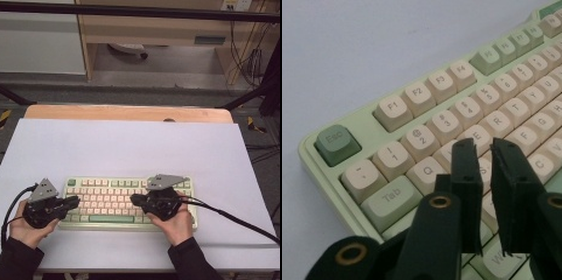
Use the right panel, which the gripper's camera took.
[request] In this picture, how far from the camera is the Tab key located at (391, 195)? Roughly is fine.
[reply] I'd estimate 132 mm.
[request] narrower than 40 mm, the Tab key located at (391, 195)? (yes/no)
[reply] yes
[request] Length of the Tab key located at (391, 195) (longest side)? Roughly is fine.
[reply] 26 mm or so.
